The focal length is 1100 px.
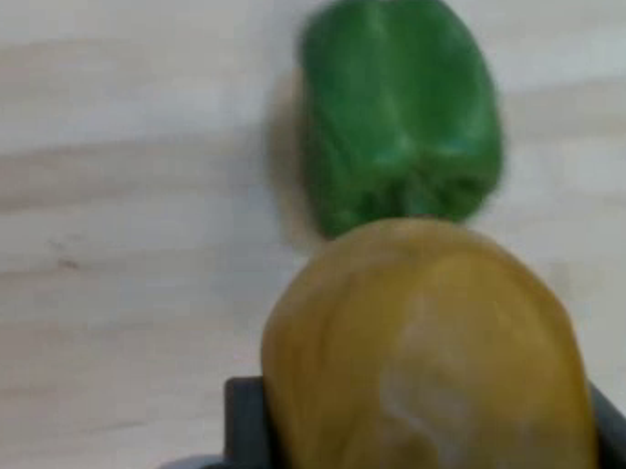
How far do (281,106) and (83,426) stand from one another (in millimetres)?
146

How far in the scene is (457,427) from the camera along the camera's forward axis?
0.478ft

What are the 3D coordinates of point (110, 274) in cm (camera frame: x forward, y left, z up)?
(40.4, 7.5, -1.5)

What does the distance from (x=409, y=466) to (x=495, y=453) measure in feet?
0.04

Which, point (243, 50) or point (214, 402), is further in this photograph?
point (243, 50)

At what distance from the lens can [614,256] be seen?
426 millimetres

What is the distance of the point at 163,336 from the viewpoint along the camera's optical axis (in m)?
0.40

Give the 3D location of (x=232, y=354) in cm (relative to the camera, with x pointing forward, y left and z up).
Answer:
(39.8, 2.9, -4.4)

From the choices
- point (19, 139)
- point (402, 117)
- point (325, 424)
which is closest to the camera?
point (325, 424)

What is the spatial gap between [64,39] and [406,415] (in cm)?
32.7

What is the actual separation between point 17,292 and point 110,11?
12.3 cm

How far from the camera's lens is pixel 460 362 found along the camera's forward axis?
0.490 feet

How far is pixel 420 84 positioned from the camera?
371 mm

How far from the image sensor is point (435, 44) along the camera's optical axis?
377 mm

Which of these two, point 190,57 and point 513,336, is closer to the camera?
point 513,336

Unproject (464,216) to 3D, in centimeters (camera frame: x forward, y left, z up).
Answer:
(40.5, -5.4, 0.7)

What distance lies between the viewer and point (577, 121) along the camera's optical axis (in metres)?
0.44

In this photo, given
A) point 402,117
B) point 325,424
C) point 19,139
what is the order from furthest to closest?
point 19,139 → point 402,117 → point 325,424

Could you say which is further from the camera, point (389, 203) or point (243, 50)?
point (243, 50)

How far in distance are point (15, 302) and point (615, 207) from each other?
22.8 centimetres

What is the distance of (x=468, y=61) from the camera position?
0.38 metres

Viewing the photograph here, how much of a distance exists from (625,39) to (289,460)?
34.6 centimetres

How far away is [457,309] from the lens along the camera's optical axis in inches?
6.05
